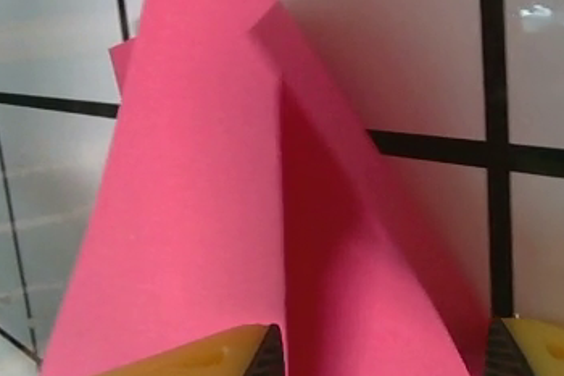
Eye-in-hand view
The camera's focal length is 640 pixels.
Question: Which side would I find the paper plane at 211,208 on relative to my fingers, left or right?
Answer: left

